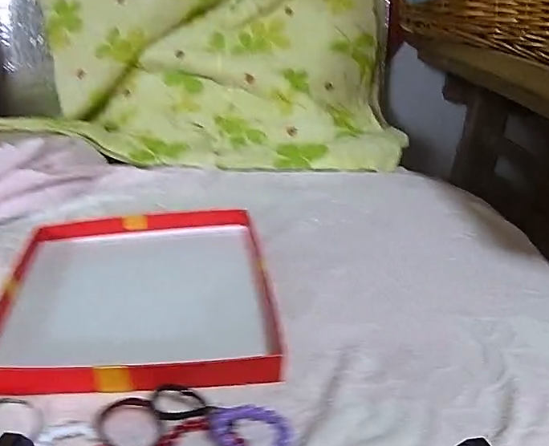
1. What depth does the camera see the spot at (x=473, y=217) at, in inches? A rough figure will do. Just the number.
28
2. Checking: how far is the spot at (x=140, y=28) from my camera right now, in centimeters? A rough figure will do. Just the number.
98
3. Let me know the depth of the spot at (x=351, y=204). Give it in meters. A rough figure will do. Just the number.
0.73
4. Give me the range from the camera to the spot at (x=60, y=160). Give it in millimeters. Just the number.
765
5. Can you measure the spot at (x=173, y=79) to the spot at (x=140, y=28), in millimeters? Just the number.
137
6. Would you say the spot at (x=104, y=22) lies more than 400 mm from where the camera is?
yes
